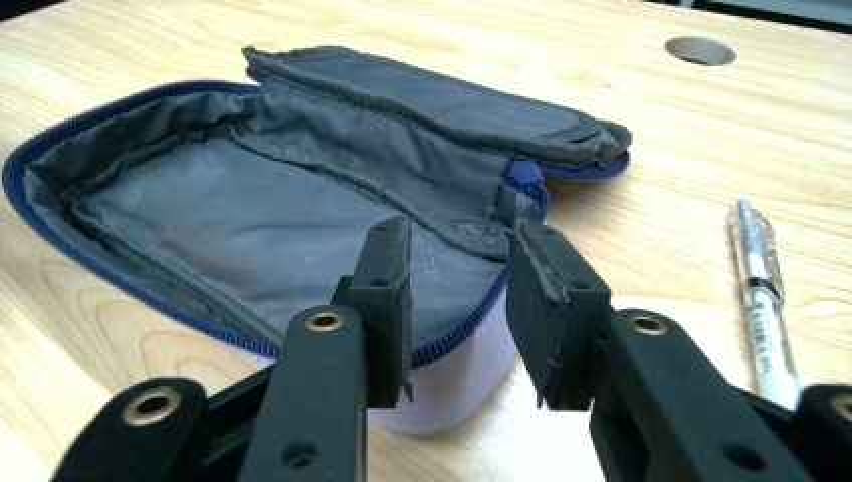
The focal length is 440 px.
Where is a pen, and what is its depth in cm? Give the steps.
Pixel: (776, 376)
Edge pixels: (746, 307), (781, 301)
Apparent size = sqrt((781 - 746)^2 + (307 - 301)^2) = 36 px
True size ≈ 1.3 cm
Depth = focal length * true size / apparent size = 440 * 1.3 / 36 = 15.9 cm
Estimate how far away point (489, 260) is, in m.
0.187
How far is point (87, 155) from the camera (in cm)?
20.5
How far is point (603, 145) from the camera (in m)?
0.179
